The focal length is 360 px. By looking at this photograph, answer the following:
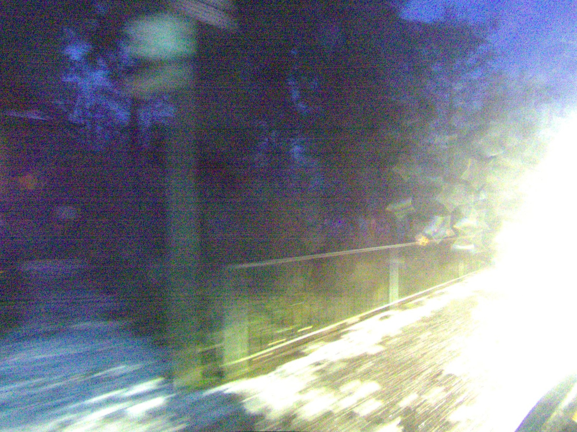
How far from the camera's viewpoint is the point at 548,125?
160 ft

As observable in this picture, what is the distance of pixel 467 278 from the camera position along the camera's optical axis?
311 inches

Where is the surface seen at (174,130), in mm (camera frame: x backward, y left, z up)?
(-7951, 2586, 1859)

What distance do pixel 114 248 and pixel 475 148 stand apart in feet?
102

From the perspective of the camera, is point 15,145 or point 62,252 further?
point 15,145

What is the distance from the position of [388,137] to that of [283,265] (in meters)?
3.97

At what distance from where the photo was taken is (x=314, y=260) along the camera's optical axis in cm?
943

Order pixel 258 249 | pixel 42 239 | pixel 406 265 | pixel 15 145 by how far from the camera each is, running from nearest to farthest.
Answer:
pixel 258 249, pixel 406 265, pixel 42 239, pixel 15 145

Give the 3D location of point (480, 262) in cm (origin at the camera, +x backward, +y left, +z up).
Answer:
(-867, -451, -105)

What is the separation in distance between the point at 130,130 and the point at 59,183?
2.79 meters

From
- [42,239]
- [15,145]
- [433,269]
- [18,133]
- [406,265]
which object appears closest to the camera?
[406,265]

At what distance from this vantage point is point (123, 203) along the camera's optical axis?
5.94 m

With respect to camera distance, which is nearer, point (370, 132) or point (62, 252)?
point (370, 132)

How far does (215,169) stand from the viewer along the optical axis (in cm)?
782

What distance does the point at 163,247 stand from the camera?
4005mm

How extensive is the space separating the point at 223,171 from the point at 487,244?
6.57 m

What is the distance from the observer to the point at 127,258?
4.09m

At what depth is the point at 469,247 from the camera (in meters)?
8.01

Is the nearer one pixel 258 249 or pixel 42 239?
pixel 258 249

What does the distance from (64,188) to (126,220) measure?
217 inches

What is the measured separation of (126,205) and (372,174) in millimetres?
7484

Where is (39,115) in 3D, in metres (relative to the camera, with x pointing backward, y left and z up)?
(-9.74, 7.04, 2.75)

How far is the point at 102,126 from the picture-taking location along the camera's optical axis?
15654 mm
